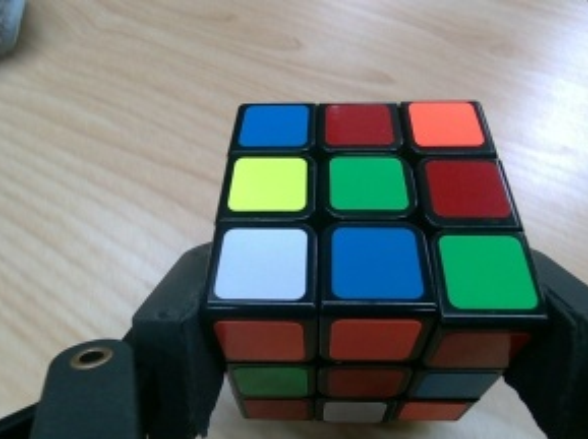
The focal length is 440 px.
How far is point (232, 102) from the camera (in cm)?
19.5
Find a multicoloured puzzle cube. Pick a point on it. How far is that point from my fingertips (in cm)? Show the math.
Where the fingertips would meet: at (357, 269), depth ~ 11.2 cm
Multicoloured puzzle cube: at (371, 204), depth ~ 8.0 cm
Ahead = object depth - fingertip depth = 8.0 - 11.2 = -3.2 cm
Right of the fingertips ~ 0.0 cm
Down from the fingertips ~ -1.4 cm
Straight-line distance = sqrt(ahead**2 + right**2 + down**2) = sqrt((-3.2)**2 + 0.0**2 + (-1.4)**2) = 3.5 cm
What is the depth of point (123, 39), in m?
0.216
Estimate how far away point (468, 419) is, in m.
0.125
